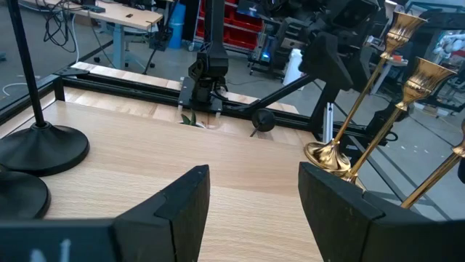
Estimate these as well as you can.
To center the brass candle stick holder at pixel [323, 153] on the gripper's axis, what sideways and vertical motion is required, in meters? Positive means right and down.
[0.113, 0.083]
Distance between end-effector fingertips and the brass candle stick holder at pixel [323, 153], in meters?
0.245
